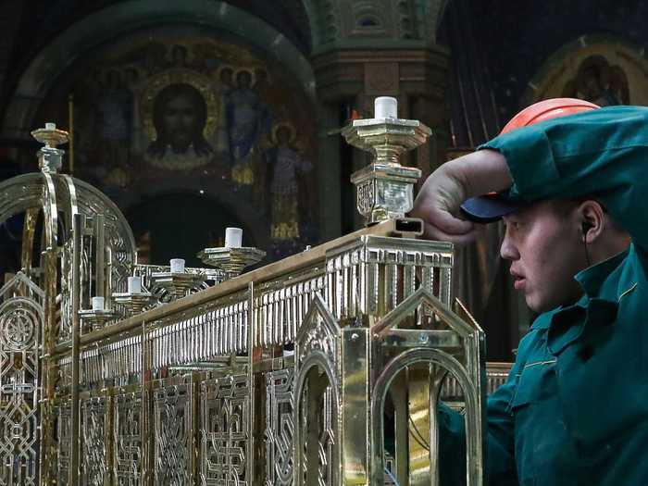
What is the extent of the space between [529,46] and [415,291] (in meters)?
14.6

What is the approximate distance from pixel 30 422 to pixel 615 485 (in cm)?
556

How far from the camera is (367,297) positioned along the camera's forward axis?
2.50 m

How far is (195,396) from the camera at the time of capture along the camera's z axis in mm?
3910

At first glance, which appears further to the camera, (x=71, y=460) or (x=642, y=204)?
(x=71, y=460)

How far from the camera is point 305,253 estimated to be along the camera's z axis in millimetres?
2902

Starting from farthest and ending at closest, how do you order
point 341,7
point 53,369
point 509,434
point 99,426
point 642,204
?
point 341,7 → point 53,369 → point 99,426 → point 509,434 → point 642,204

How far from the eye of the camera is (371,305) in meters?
2.51

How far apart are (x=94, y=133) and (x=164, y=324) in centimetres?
1574

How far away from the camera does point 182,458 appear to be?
3984 millimetres

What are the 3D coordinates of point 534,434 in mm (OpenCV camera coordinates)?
(366, 333, 2375)

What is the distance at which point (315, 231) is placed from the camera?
1916cm

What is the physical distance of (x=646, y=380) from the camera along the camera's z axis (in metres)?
2.18

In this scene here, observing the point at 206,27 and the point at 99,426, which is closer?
the point at 99,426

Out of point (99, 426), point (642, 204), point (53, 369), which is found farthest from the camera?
point (53, 369)

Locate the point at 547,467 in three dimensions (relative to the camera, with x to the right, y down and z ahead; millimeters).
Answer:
(376, 379, 2299)

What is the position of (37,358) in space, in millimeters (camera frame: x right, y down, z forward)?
(-1532, 619, 7297)

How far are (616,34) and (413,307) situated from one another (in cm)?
1347

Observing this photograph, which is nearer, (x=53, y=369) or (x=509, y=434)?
(x=509, y=434)

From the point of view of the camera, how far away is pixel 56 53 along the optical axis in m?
19.1

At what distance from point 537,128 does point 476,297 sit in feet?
45.7

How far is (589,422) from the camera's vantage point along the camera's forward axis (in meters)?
2.21

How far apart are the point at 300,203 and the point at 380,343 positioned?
17.0m
